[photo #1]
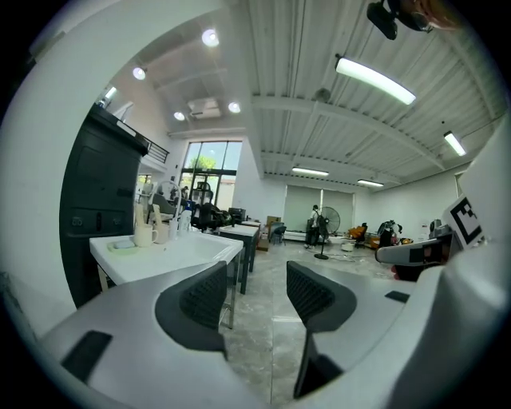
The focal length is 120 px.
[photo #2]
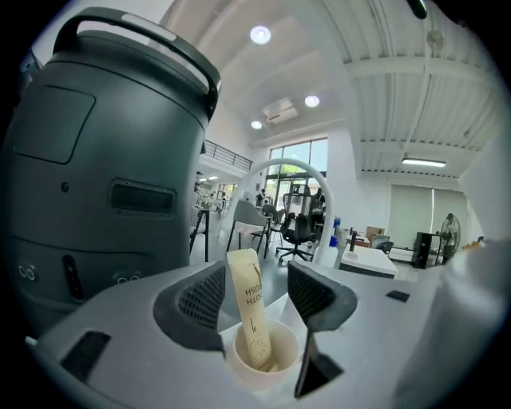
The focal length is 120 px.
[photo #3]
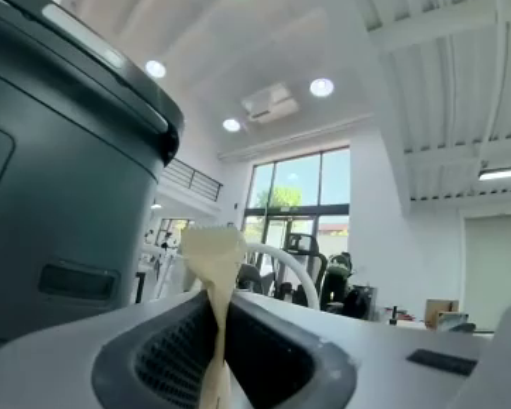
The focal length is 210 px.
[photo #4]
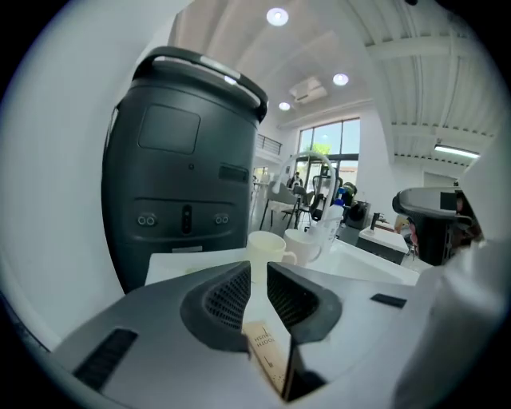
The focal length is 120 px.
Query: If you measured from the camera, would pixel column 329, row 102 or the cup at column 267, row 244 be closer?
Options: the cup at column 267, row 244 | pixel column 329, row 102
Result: the cup at column 267, row 244
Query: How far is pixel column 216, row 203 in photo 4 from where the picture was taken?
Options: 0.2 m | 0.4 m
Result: 0.4 m
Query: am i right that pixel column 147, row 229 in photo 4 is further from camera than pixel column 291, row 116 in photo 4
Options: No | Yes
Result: No
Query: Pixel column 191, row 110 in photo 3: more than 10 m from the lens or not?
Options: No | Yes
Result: No
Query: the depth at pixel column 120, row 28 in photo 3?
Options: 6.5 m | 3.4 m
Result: 3.4 m
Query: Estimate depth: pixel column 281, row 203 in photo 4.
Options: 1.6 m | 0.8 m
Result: 1.6 m
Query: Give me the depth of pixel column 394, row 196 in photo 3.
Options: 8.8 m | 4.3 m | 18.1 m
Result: 4.3 m
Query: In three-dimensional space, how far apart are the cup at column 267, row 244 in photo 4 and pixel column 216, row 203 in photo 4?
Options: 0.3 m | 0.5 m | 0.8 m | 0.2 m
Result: 0.2 m
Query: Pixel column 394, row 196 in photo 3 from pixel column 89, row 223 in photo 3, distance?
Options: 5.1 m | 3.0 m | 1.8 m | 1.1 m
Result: 5.1 m
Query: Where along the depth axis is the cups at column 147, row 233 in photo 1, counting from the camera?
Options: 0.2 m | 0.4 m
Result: 0.4 m
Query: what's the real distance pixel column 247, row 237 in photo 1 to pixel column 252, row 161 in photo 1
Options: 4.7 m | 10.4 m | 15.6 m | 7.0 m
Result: 4.7 m
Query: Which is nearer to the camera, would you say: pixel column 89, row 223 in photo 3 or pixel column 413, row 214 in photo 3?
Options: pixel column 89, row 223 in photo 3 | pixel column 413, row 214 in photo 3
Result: pixel column 89, row 223 in photo 3
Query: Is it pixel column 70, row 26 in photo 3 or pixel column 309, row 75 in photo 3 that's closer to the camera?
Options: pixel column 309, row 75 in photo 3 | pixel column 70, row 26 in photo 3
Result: pixel column 70, row 26 in photo 3
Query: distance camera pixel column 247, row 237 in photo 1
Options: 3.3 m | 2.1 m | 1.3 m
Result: 1.3 m
